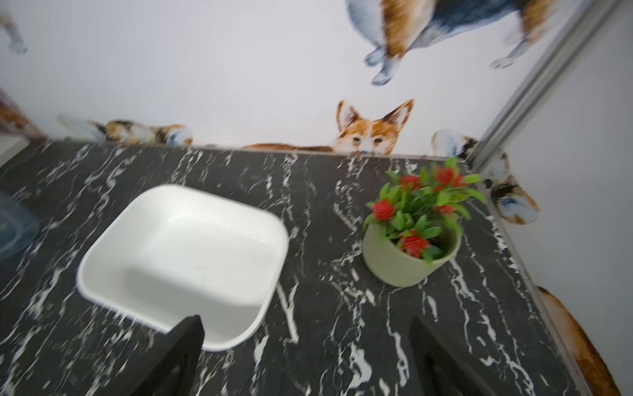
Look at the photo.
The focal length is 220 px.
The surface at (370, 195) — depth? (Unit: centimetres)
42.1 cm from the camera.

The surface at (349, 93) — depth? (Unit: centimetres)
The surface at (349, 93) sits about 42.6 cm away.

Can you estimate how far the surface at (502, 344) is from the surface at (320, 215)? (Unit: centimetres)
roughly 29.4 cm

